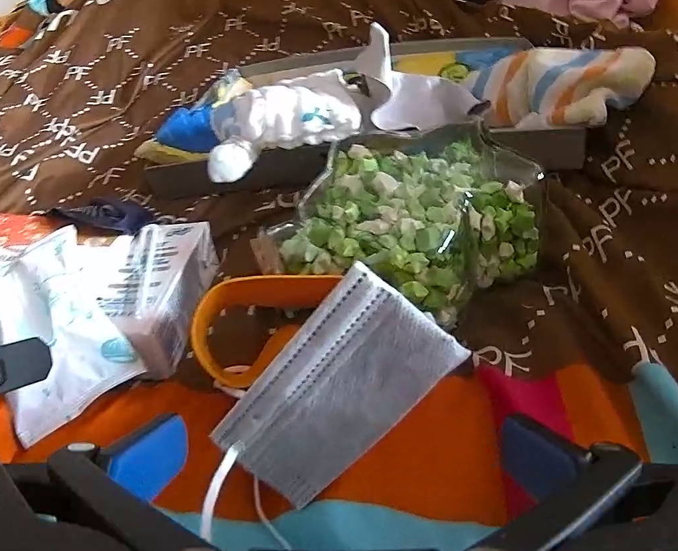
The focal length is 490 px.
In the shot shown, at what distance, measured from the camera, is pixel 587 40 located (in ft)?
1.197

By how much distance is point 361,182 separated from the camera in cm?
30.1

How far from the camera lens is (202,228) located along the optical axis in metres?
0.325

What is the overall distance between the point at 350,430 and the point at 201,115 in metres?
0.418

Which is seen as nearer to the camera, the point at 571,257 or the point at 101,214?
the point at 571,257

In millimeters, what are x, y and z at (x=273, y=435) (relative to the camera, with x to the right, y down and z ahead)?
(-24, 57, 169)

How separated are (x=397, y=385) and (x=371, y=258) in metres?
0.113

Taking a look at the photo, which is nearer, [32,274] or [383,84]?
[32,274]

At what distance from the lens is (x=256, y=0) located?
25.32 inches

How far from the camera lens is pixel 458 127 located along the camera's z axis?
309 millimetres

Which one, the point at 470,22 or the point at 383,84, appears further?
the point at 470,22

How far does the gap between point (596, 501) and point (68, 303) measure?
246 mm

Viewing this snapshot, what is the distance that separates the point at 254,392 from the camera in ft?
0.543

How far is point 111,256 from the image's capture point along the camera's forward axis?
0.958 feet

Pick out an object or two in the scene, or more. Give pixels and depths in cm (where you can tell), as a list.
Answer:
- striped sock [571,86]: 31.0 cm
- grey face mask [345,389]: 16.1 cm
- orange ring [219,329]
- white cloth [285,115]: 32.8 cm
- grey tray [538,152]

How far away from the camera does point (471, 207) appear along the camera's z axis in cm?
26.3

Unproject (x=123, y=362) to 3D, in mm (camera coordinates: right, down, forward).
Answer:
(-111, 44, 234)

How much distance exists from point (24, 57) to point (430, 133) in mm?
718
